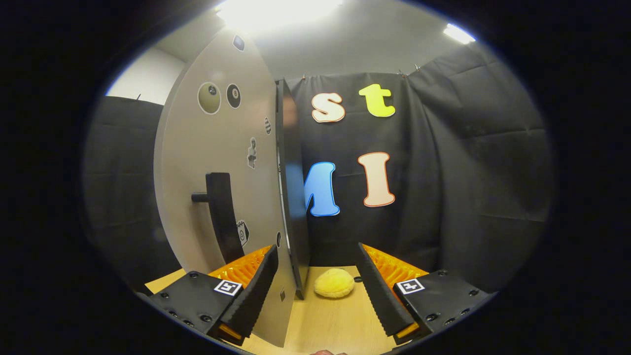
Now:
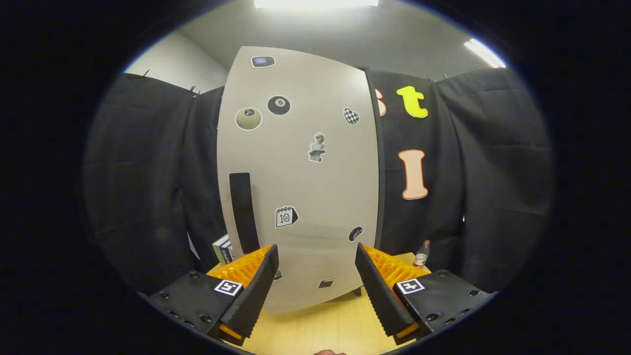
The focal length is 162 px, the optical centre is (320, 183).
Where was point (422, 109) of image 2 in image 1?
[388, 107]
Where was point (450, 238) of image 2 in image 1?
[432, 248]
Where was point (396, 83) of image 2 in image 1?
[359, 83]
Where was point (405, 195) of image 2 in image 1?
[367, 202]
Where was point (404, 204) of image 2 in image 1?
[367, 212]
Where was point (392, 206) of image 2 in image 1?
[352, 215]
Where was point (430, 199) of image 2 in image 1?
[402, 206]
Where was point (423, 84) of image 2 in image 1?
[392, 80]
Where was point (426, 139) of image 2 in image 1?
[393, 139]
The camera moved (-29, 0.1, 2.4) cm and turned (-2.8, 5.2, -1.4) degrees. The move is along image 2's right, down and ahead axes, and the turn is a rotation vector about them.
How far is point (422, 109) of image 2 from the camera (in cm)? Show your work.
Same point in image 1: (388, 107)
Lens distortion: too large to triangulate
Depth by eye ≈ 73.1 cm
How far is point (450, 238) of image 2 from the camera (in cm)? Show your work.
Same point in image 1: (432, 248)
Lens distortion: too large to triangulate
Depth by eye ≈ 73.1 cm
